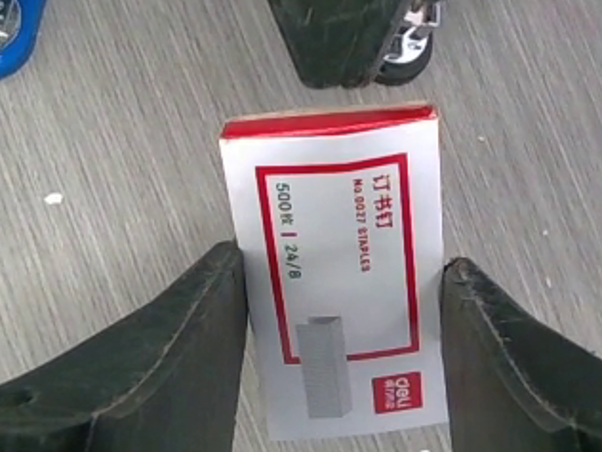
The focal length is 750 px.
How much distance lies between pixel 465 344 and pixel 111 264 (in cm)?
19.2

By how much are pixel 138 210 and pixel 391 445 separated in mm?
134

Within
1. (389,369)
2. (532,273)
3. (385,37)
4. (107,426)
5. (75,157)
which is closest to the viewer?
(107,426)

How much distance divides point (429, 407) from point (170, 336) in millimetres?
73

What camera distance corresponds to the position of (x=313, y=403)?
15.3 cm

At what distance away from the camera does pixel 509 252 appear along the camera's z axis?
0.318 metres

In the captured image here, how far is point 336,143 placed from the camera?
125mm

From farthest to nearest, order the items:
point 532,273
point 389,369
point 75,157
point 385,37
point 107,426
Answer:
1. point 532,273
2. point 75,157
3. point 389,369
4. point 385,37
5. point 107,426

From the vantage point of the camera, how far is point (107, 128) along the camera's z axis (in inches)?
11.08

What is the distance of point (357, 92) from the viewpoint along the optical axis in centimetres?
30.8

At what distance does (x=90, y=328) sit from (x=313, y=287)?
6.18 inches

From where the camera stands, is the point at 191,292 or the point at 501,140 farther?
the point at 501,140

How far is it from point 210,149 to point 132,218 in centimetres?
3.9

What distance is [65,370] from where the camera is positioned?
0.295 ft

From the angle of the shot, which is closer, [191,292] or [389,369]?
[191,292]

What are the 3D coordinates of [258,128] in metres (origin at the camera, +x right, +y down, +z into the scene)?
(-0.007, -0.017, 0.128)

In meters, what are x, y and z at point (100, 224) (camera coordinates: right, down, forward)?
(-0.073, -0.001, 0.278)

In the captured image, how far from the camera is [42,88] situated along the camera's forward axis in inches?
10.91

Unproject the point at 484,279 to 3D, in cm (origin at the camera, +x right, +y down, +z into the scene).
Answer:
(3.2, 0.9, 12.7)

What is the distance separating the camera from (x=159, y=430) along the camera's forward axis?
83 mm

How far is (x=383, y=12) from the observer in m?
0.116

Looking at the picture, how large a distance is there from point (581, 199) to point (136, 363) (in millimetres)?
282

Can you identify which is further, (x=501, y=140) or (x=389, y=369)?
(x=501, y=140)
